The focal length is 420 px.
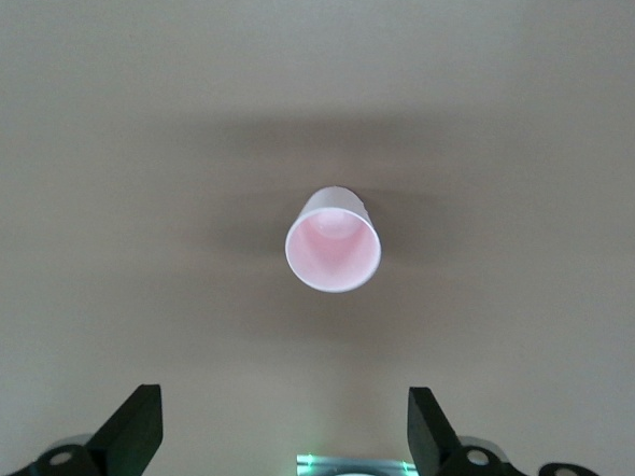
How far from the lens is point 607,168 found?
0.381 meters

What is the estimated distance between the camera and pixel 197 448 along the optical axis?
57.2 cm

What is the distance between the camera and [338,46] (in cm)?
34.6

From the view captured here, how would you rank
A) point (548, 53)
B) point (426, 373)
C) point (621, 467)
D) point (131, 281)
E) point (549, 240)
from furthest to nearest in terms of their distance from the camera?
point (621, 467)
point (426, 373)
point (131, 281)
point (549, 240)
point (548, 53)

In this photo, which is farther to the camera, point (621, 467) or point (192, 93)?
point (621, 467)

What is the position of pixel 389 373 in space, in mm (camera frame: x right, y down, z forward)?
(85, 161, 497)

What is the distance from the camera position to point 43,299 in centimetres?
47.2

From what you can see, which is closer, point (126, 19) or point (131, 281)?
point (126, 19)

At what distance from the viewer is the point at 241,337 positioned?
1.587 feet

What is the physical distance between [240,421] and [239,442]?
40 millimetres

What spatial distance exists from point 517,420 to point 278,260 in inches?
14.46

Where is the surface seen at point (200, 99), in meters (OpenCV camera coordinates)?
(-0.104, -0.123, 0.369)

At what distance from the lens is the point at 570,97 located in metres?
0.356

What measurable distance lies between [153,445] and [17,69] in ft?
1.237

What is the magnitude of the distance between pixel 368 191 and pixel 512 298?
0.199 m

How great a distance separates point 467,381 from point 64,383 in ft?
1.664

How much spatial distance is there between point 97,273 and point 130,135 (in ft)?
0.540

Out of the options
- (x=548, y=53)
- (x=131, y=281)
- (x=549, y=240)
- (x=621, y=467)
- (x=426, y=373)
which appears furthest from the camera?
(x=621, y=467)

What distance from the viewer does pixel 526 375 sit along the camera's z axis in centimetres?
49.0

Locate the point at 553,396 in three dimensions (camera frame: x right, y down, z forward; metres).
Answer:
(0.286, 0.192, 0.503)

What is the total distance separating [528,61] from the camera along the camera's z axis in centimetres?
34.5

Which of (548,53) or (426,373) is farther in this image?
(426,373)

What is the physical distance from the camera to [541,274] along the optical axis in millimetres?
431
